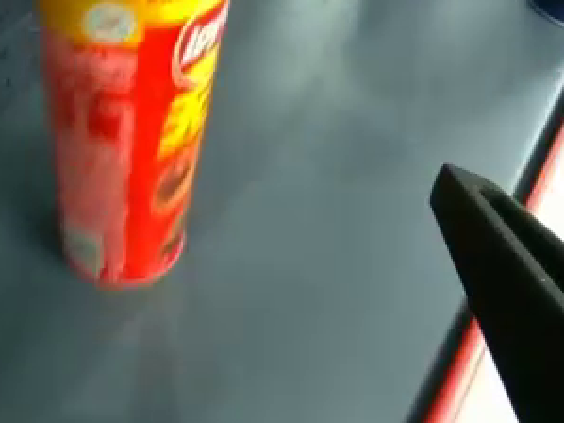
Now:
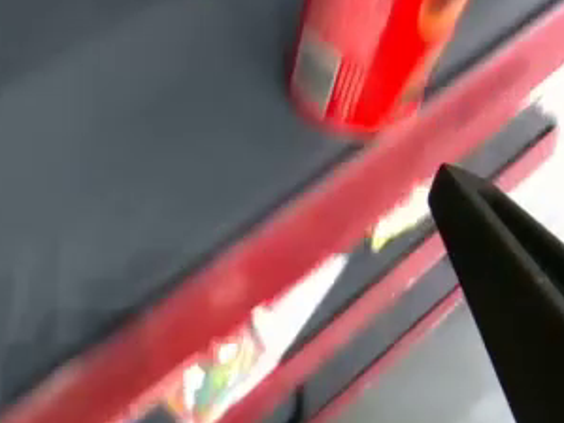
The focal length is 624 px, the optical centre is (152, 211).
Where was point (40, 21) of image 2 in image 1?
out of view
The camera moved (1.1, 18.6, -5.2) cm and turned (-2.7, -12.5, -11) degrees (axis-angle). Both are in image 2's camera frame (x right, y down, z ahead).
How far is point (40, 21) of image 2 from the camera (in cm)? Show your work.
Same point in image 1: out of view, so can't triangulate
Depth ≈ 35.8 cm
